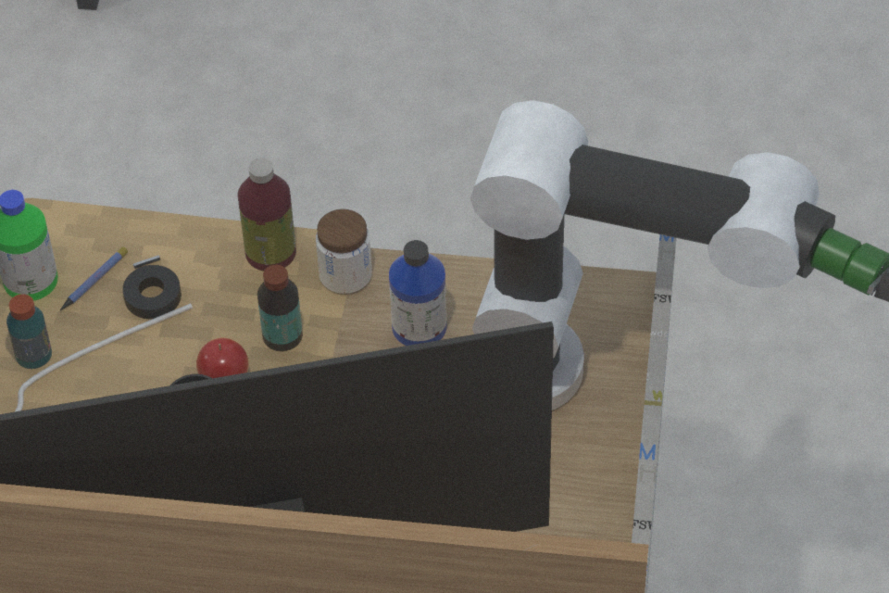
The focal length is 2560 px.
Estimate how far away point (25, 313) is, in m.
3.081
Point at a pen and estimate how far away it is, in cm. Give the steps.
Location: (95, 277)
Edges: (60, 309), (126, 248)
Size in the image = √((126 - 60)² + (309 - 248)²) = 90 px
Actual size ≈ 11.9 cm
Depth = focal length · actual size / size in the image = 2560 · 11.9 / 90 = 338.5 cm
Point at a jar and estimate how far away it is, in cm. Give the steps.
Location: (344, 251)
Edges: (340, 210), (347, 292)
Size in the image = √((347 - 340)² + (292 - 210)²) = 82 px
Actual size ≈ 10.6 cm
Depth = focal length · actual size / size in the image = 2560 · 10.6 / 82 = 330.9 cm
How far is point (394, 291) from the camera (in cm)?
309.3
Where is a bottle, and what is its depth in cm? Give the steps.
Location: (279, 309)
Edges: (259, 310), (299, 305)
Size in the image = √((299 - 259)² + (310 - 305)²) = 40 px
Actual size ≈ 4.8 cm
Depth = focal length · actual size / size in the image = 2560 · 4.8 / 40 = 307.2 cm
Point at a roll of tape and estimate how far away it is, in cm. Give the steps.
Location: (149, 280)
Edges: (124, 297), (180, 285)
Size in the image = √((180 - 124)² + (297 - 285)²) = 57 px
Actual size ≈ 7.0 cm
Depth = focal length · actual size / size in the image = 2560 · 7.0 / 57 = 314.4 cm
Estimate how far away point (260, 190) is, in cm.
313.9
